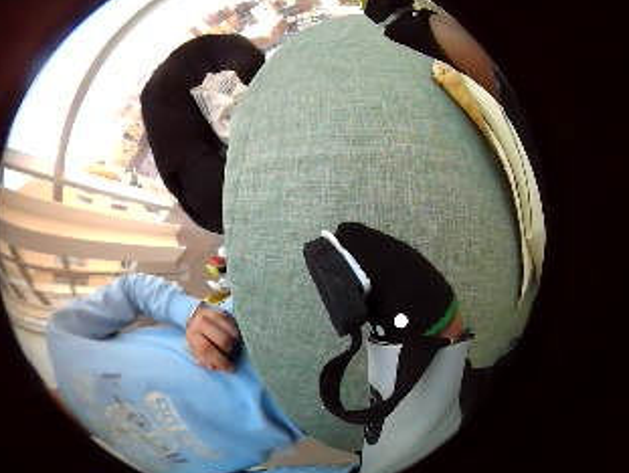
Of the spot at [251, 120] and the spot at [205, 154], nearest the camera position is the spot at [251, 120].
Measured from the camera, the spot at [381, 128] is 10.9 centimetres away.
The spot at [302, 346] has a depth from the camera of 11.4 centimetres.
